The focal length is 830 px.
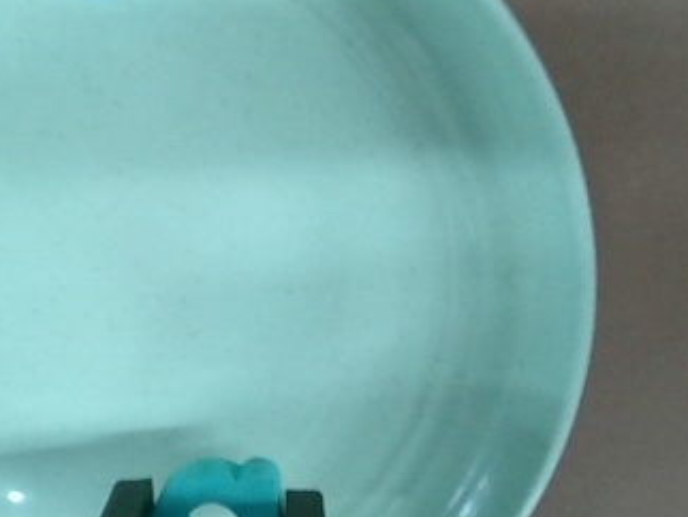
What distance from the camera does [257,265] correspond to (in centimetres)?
16.2

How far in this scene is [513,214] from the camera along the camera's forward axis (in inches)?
6.10

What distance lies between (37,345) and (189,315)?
3.0cm

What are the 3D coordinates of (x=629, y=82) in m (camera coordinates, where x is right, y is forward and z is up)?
(0.056, 0.168, 0.035)

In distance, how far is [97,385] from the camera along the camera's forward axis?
0.543 feet

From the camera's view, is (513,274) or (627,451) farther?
(627,451)

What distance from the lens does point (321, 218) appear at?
16.1cm

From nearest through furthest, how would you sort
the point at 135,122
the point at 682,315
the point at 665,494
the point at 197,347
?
the point at 135,122, the point at 197,347, the point at 682,315, the point at 665,494

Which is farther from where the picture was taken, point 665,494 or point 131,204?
point 665,494

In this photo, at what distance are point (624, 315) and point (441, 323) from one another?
0.154 feet

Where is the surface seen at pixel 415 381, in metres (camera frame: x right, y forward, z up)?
(0.015, 0.175, -0.025)

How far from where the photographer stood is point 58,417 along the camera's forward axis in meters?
0.166

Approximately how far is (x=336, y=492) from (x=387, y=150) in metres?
0.077

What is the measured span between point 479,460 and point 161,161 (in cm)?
8.9

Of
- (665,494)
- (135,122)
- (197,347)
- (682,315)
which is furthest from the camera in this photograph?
(665,494)

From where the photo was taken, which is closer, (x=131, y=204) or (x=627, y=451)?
(x=131, y=204)

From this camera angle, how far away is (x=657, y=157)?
0.175 m

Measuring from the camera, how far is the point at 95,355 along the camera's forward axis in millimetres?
163

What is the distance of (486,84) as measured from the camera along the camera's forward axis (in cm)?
14.1

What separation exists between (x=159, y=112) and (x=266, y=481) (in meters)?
0.070

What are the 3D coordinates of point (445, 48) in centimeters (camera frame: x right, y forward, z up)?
(1.7, 14.0, 3.5)

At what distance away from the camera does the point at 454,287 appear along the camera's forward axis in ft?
0.546
